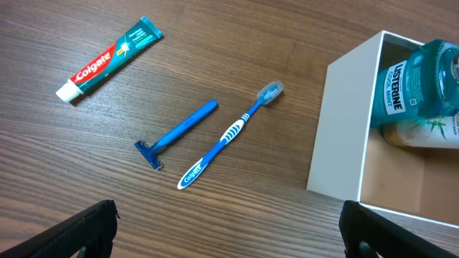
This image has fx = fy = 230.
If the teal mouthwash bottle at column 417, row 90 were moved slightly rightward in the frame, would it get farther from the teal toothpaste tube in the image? Yes.
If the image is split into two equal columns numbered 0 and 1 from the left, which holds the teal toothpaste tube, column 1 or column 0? Column 0.
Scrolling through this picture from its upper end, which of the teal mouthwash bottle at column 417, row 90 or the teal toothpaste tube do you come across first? The teal toothpaste tube.
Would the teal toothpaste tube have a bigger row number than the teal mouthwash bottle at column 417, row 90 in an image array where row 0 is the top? No.
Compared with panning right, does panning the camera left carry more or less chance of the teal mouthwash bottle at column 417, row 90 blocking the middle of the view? Less.
